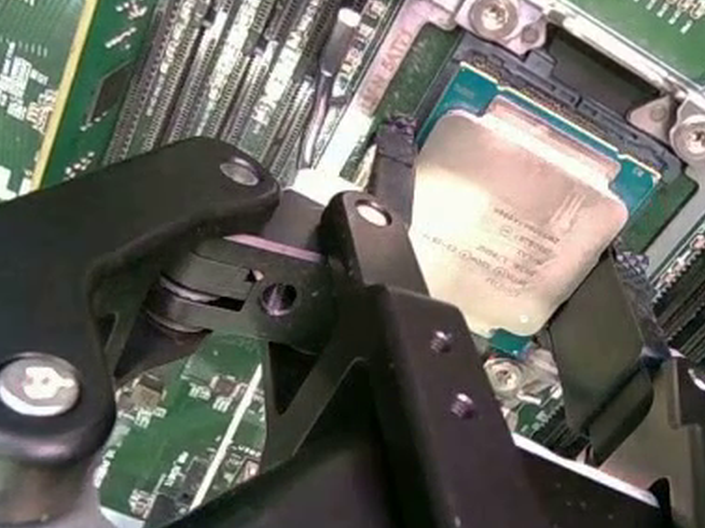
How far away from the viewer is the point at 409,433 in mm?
72

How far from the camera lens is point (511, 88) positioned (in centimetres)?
13.9

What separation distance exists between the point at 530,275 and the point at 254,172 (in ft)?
0.213

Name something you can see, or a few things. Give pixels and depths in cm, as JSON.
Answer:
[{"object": "cpu", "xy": [519, 198], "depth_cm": 14.0}]

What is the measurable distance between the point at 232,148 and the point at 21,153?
0.242 feet

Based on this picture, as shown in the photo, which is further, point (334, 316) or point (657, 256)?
point (657, 256)

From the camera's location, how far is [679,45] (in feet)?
0.436

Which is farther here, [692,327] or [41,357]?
[692,327]

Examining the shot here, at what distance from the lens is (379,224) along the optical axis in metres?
0.109

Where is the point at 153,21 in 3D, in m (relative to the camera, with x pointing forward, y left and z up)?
(0.139, 0.035, 0.044)

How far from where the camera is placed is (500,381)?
0.172 meters

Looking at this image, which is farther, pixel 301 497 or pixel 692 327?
pixel 692 327

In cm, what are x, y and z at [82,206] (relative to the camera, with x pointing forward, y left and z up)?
(8.8, 3.0, 0.6)

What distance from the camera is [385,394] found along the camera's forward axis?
0.079 meters

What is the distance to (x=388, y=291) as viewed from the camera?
0.089 m

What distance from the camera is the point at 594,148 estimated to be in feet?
0.458

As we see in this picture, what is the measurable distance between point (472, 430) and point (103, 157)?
0.109m

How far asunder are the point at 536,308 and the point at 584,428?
31 mm
